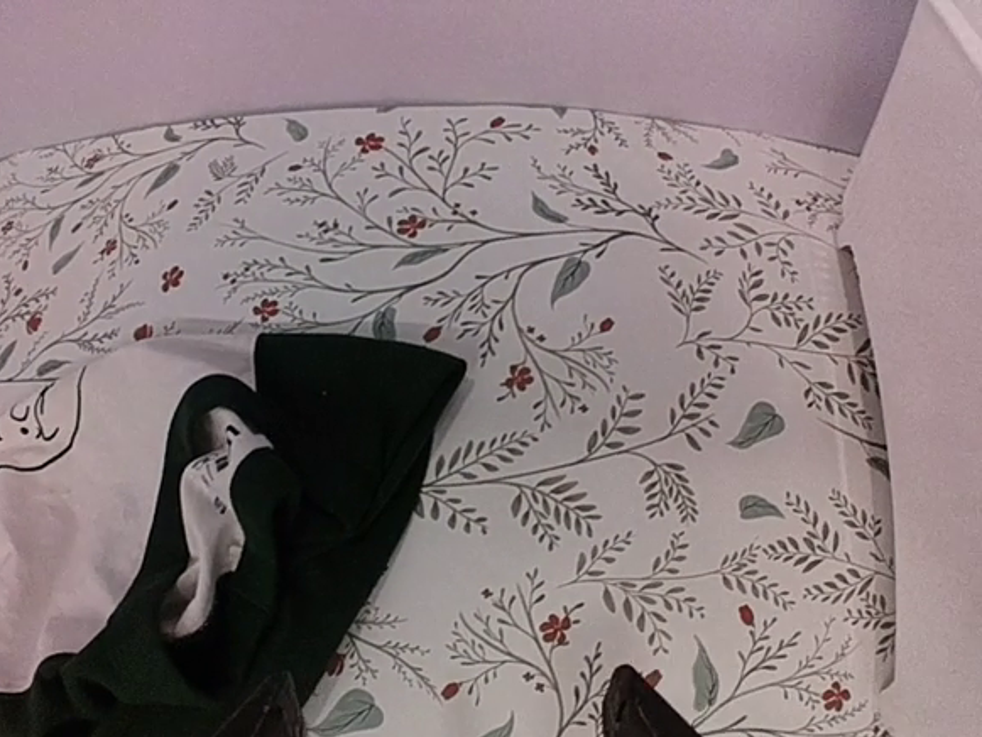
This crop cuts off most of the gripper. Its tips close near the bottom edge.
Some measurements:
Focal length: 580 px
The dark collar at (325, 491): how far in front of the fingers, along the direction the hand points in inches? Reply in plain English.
The fingertips would draw level with the dark collar at (325, 491) after a forward move of 5.8 inches.
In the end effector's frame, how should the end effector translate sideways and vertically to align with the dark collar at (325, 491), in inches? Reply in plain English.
The in-plane displacement from the gripper axis to the dark collar at (325, 491) amounts to 2.1 inches left and 2.1 inches down.
